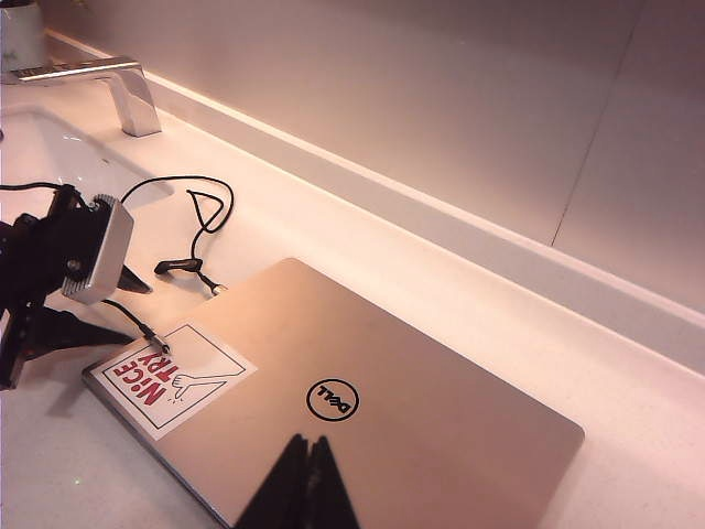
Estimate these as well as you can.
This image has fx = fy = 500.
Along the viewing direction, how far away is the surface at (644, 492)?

37.0 cm

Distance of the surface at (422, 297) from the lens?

53.4 cm

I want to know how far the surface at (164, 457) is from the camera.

33.6 cm

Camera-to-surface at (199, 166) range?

73.0 cm

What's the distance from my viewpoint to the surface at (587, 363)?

47.5 cm

